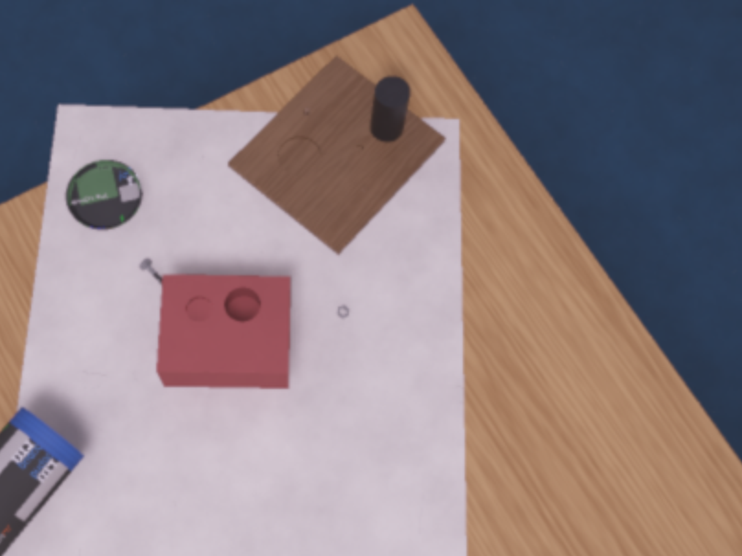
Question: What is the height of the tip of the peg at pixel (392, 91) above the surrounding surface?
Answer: 2 inches.

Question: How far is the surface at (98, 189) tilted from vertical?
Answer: 90°.

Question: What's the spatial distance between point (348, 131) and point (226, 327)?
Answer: 9 inches.

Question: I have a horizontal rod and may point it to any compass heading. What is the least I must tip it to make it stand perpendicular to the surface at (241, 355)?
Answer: 90°.

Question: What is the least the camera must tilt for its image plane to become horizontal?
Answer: 21°.

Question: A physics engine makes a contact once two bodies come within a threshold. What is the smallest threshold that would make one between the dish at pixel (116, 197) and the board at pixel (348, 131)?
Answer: 3 inches.

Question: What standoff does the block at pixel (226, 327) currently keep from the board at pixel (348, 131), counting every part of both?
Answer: 2 inches.

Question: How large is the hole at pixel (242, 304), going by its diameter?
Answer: 1 inch.

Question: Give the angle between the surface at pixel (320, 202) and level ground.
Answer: 0°.

